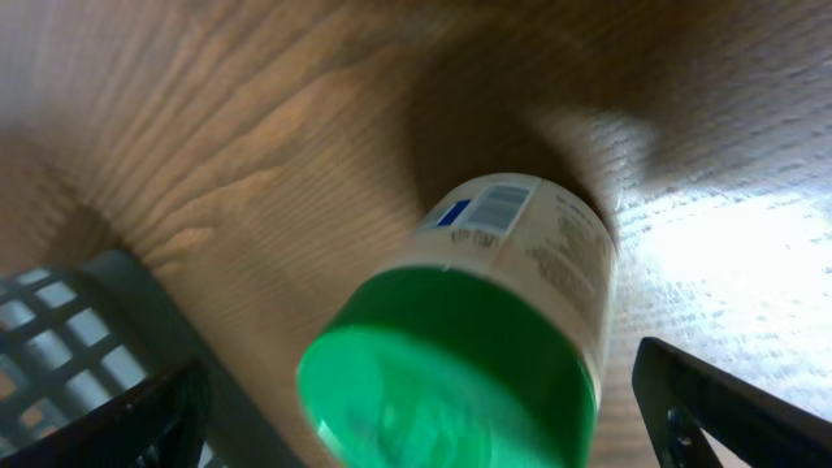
Prompt: In the gripper's frame of reference, is the round can up or down from the jaws' axis, and how much?
Response: Up 0.7 inches.

Prompt: how far is the round can off the gripper centerline, left or right?
Response: Right 0.3 inches.

